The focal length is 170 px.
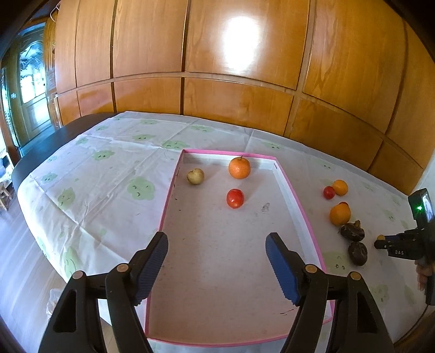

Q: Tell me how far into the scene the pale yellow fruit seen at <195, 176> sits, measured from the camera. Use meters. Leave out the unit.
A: 0.259
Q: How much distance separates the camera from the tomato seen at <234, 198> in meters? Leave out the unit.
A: 0.231
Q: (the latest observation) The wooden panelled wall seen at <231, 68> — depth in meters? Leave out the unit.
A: 0.416
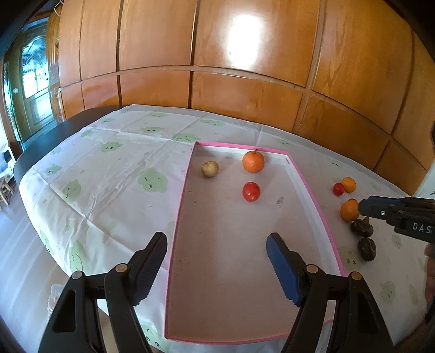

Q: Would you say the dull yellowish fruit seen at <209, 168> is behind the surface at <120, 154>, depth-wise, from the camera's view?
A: No.
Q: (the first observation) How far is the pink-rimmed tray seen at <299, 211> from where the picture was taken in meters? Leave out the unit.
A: 0.220
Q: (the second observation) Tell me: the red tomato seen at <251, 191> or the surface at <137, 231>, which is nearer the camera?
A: surface at <137, 231>
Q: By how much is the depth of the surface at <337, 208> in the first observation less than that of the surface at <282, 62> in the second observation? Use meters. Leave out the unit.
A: 0.124
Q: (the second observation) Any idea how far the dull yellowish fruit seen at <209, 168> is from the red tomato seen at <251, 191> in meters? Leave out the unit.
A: 0.073
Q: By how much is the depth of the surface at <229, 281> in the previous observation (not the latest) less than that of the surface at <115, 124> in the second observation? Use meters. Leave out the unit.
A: 0.261
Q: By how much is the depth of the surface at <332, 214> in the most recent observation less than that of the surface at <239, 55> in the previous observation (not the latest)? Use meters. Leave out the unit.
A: 0.137
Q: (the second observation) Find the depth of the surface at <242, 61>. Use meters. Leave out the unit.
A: 0.398
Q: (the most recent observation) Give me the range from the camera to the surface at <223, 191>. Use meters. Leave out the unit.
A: 0.250
